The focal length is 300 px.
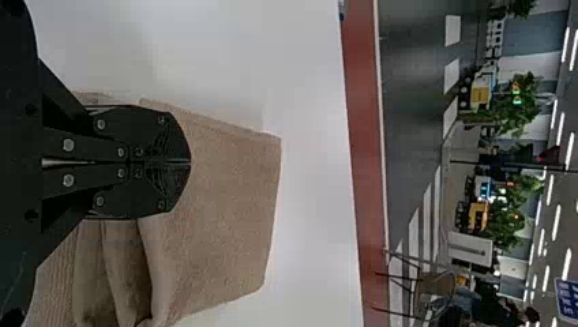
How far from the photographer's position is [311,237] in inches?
19.47

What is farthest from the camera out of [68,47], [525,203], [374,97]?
[525,203]

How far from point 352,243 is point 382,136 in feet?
8.891

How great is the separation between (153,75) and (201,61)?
0.179 feet

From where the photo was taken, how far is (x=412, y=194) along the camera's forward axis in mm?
4467

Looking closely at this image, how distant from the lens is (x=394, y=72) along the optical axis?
3324mm

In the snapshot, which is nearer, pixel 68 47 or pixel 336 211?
pixel 68 47

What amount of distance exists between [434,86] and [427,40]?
995mm

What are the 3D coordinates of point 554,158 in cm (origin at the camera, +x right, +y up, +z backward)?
(476.1, 6.4, -525.0)

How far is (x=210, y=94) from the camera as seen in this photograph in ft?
1.007

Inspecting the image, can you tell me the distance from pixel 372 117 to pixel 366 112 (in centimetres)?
19.8

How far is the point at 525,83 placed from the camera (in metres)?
8.345

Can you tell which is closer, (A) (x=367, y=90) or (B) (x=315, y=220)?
(B) (x=315, y=220)

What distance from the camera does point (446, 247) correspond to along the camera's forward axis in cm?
686.4

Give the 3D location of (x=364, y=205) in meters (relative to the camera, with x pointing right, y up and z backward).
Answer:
(0.741, -0.420, -2.898)

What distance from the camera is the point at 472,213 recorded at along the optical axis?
7.984 meters

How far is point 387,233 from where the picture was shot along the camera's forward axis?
3.600 m
